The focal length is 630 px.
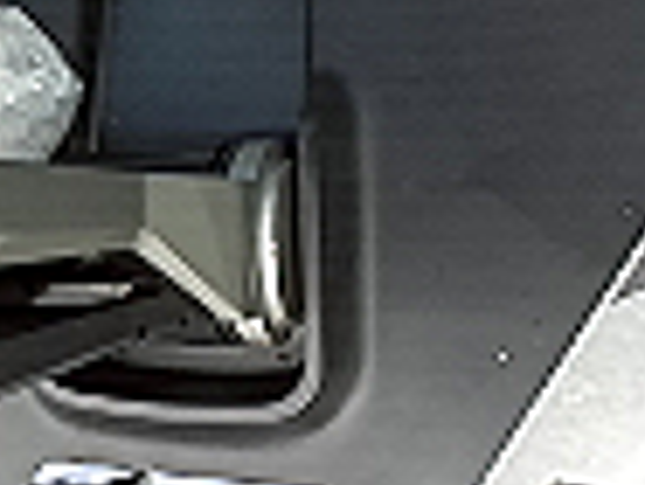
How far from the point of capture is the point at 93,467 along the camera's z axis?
444 millimetres

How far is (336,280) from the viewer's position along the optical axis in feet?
1.279

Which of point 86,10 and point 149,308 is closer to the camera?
point 149,308

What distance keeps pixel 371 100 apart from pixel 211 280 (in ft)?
0.539

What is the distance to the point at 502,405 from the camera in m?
0.376

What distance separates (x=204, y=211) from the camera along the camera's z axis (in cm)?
27.9

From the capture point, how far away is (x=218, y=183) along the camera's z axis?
296mm

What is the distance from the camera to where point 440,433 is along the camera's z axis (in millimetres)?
385

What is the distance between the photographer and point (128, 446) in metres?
0.436

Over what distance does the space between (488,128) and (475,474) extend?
0.655 feet

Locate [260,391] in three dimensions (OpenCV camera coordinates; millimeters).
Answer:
(-39, 92, 390)

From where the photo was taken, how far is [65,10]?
44.0 cm

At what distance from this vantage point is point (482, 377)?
0.379 meters

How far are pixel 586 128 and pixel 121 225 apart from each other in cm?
27.3

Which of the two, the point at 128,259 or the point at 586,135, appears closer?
the point at 128,259

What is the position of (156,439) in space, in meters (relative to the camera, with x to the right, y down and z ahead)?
(-0.114, 0.136, 0.427)

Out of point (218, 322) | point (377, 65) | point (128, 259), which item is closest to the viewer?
point (128, 259)

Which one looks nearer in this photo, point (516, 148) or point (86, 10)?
point (516, 148)

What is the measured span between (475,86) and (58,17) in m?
0.300

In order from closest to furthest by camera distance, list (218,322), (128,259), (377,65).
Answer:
(128,259) → (218,322) → (377,65)

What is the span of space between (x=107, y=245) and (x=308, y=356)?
19.5 centimetres

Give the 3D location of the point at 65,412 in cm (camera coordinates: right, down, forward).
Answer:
(-19.0, 12.6, 45.4)

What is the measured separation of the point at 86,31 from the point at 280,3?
15.5 centimetres
